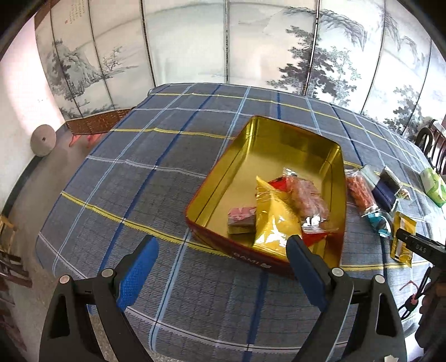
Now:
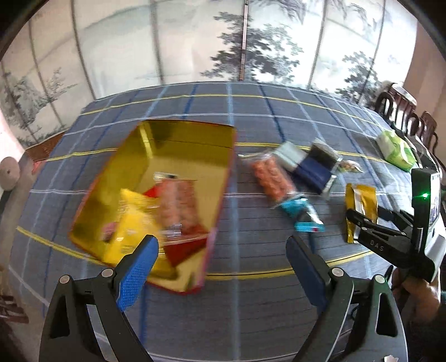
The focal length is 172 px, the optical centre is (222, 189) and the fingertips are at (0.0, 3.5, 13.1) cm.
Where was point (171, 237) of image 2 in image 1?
[311, 227]
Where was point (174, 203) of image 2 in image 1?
[310, 198]
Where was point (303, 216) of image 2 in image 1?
[381, 226]
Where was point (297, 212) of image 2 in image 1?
[377, 222]
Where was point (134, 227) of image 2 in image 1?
[282, 215]
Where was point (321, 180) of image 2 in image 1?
[390, 201]
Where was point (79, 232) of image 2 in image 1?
[196, 212]
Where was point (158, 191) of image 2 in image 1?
[289, 185]
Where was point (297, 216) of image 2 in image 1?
[377, 226]
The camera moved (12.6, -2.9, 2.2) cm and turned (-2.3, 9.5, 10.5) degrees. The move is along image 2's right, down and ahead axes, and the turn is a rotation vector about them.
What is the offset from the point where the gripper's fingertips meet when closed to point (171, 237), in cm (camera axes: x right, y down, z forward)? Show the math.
Same point in image 1: (311, 227)
Lens distortion: too large to triangulate
Depth: about 16.2 cm
Right of the camera: about -5.1 cm
Down from the camera: about 4.8 cm
From the fingertips = (right, down, depth) - fingertips = (-5.1, 4.8, 16.2) - (0.0, 3.5, 13.1) = (-5.1, 1.3, 3.1) cm
If I closed now, would that point be between the fingertips? no
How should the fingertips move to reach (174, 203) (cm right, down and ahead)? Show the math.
Same point in image 1: (310, 198)
Lens distortion: too large to triangulate
Depth: about 18.3 cm
Right of the camera = (x - centre x) * depth / focal length = (174 - 222) * 18.3 / 172 = -5.1 cm
Down from the camera = (y - centre y) * depth / focal length = (203 - 189) * 18.3 / 172 = 1.5 cm
From the fingertips = (right, down, depth) - fingertips = (-5.1, 1.5, 18.3) - (0.0, 3.5, 13.1) = (-5.1, -2.0, 5.2) cm
If I closed now, would that point be between the fingertips? no
